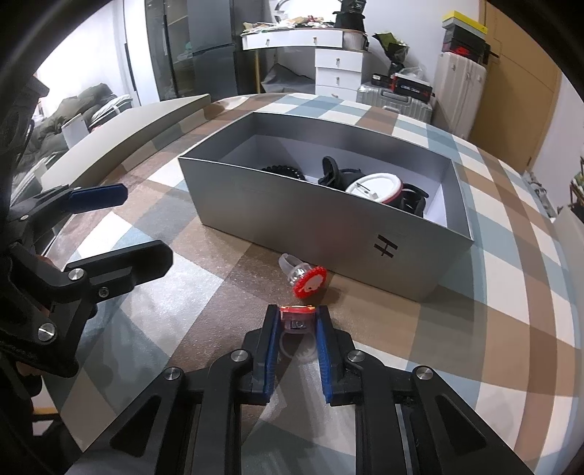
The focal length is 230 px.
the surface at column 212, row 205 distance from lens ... 148mm
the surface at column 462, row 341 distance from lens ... 114mm
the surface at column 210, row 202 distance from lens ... 147mm
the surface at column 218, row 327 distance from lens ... 124mm
